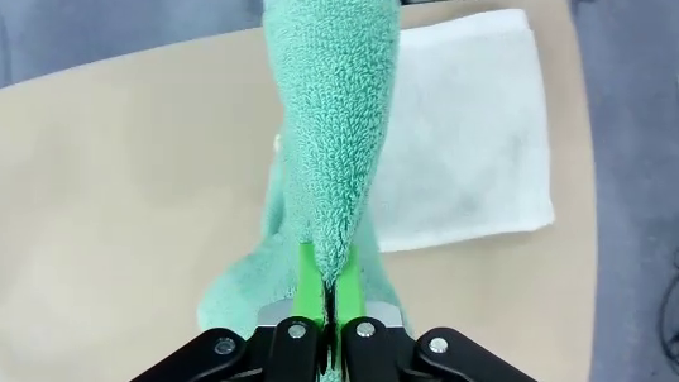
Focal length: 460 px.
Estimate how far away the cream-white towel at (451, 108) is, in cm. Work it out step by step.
Actual span ≈ 18.8 cm
Opposite edges: (440, 24), (468, 237)
Apparent span = √((468 − 440)² + (237 − 24)²) = 215 px
Depth = focal length × actual span / apparent span = 460 × 18.8 / 215 = 40.2 cm
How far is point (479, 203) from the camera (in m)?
0.387
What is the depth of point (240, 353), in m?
0.095
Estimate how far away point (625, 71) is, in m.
1.169
